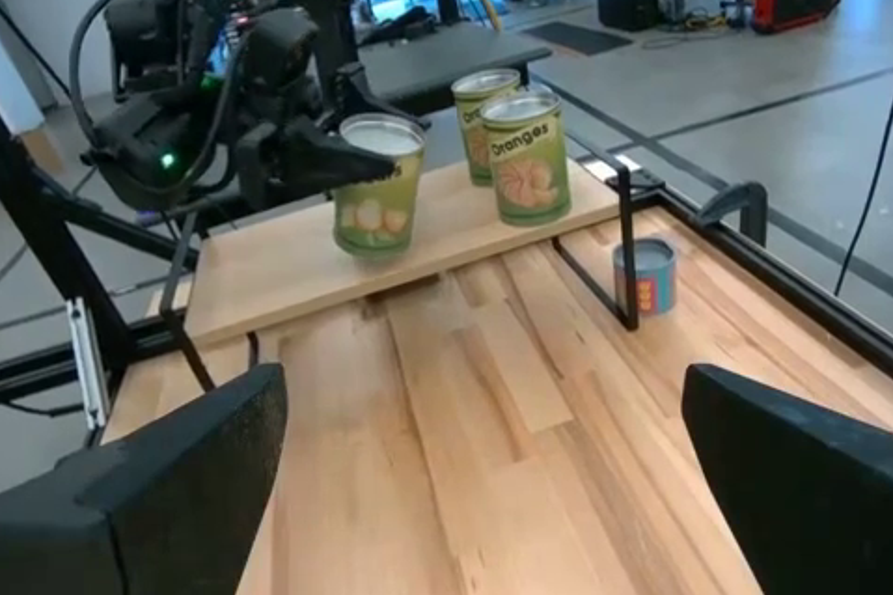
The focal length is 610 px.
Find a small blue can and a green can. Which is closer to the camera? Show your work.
Small blue can: at (655, 256), depth ≈ 61.5 cm
Green can: at (522, 116), depth ≈ 48.9 cm
Compare the depths: 48.9 < 61.5
Answer: green can
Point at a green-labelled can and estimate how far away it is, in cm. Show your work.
Position in the image: (373, 204)
Endpoints: (371, 255), (384, 114)
Size in the image = √((384 − 371)² + (255 − 114)²) = 142 px
Actual size ≈ 12.0 cm
Distance = focal length × actual size ÷ size in the image = 610 × 12.0 ÷ 142 = 51.5 cm
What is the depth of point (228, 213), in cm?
101.2
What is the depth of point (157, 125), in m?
0.44
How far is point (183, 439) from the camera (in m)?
0.07
